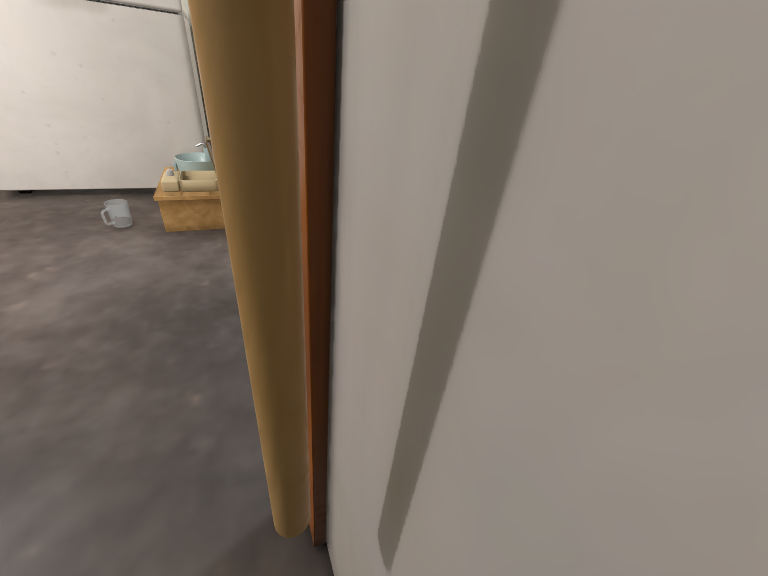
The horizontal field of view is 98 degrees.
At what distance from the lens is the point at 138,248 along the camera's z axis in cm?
130.0

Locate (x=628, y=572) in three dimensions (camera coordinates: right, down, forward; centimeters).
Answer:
(5.3, 6.2, 7.3)

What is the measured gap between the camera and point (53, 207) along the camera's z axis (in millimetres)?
1523

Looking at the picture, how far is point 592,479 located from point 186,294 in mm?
1227

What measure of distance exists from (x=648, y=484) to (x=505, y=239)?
62 millimetres

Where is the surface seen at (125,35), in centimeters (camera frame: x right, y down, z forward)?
(-108.9, -106.3, 140.8)

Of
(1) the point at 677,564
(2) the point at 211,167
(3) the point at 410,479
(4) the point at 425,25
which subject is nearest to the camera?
(1) the point at 677,564

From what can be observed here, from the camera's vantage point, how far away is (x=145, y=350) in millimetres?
875

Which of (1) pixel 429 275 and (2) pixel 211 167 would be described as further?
(2) pixel 211 167

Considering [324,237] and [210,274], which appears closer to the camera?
[324,237]

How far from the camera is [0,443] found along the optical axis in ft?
2.113

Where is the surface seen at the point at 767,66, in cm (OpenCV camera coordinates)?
(5.2, -3.0, 4.5)

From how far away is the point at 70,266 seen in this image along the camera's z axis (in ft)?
3.785

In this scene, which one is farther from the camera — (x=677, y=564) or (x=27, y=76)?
(x=27, y=76)

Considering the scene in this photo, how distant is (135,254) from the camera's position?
1262 mm

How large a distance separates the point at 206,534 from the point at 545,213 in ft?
2.375

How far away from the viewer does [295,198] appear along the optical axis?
9.9 centimetres

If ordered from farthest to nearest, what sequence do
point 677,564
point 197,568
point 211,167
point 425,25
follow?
point 211,167 > point 197,568 > point 425,25 > point 677,564

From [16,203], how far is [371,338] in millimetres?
2154

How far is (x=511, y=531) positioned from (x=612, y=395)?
67 millimetres

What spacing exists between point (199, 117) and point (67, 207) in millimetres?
731

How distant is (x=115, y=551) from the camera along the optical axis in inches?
20.74

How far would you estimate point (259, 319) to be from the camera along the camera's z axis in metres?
0.113
